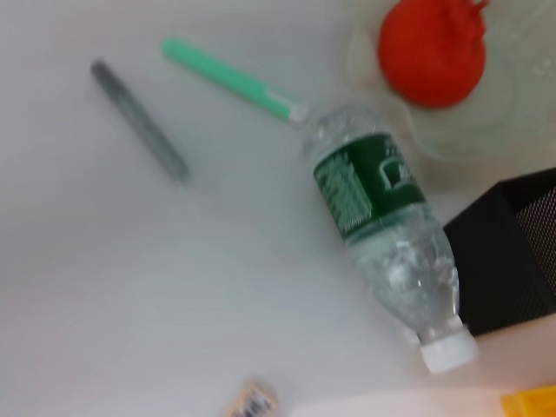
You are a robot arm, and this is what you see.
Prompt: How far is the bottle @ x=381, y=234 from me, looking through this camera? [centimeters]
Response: 31.4 centimeters

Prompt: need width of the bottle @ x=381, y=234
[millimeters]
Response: 55 millimeters

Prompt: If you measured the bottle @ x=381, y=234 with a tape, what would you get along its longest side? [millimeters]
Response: 209 millimeters

